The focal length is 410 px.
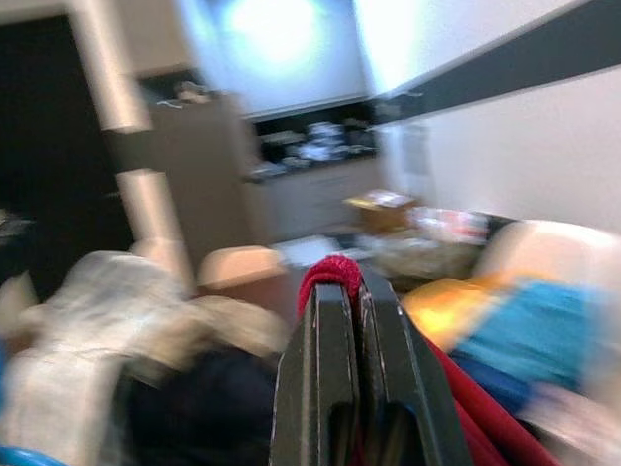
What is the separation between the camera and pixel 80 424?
33.7 centimetres

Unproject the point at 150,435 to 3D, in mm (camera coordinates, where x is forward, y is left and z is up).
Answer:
(344, 137, -173)

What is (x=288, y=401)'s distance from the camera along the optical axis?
0.238ft

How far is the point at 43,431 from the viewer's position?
341 mm

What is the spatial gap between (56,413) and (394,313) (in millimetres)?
381

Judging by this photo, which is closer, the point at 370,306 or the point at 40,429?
the point at 370,306

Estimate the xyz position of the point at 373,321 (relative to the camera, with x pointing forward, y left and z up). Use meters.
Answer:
(0.083, -0.013, -0.018)

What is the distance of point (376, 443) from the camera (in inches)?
2.73

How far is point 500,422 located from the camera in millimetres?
94

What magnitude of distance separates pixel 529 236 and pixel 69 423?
83.1 cm

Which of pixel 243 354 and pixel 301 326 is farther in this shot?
pixel 243 354

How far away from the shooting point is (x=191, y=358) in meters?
0.385

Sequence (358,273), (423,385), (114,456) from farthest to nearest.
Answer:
(114,456), (358,273), (423,385)

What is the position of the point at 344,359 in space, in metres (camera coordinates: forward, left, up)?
(0.074, -0.006, -0.023)

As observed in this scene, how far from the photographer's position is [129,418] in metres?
0.351

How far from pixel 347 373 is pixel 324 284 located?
2.7cm

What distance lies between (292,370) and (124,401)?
1.146ft

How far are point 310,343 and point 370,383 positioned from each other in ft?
0.044

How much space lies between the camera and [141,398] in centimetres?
36.2

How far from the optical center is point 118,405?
0.356 metres

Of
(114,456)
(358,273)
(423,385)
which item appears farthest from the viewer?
(114,456)

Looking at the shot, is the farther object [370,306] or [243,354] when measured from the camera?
[243,354]

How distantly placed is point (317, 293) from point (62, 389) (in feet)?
1.227
